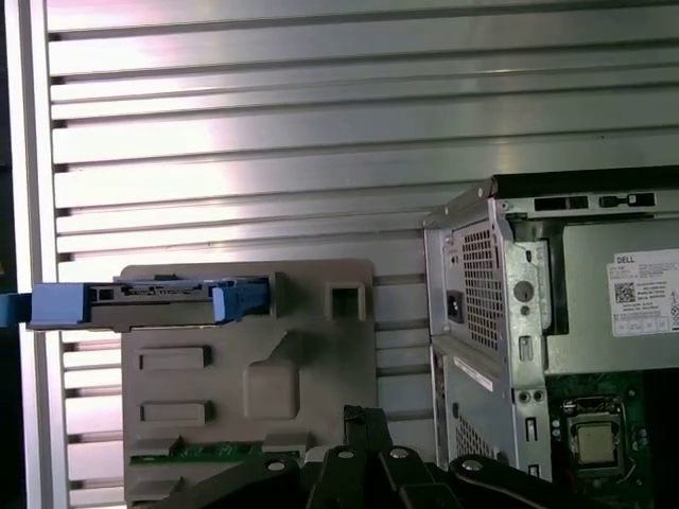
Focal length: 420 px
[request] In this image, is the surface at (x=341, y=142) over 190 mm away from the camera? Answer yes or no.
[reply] Yes
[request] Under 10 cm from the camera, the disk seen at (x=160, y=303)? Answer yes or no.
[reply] No
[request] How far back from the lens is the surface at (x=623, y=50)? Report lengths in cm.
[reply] About 37.9 cm from the camera.
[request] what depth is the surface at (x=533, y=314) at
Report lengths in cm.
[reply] Approximately 19.7 cm.
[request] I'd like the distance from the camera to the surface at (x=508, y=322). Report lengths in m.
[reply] 0.197 m or so.
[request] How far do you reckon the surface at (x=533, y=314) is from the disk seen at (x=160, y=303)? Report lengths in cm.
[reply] About 18.3 cm, straight-line.
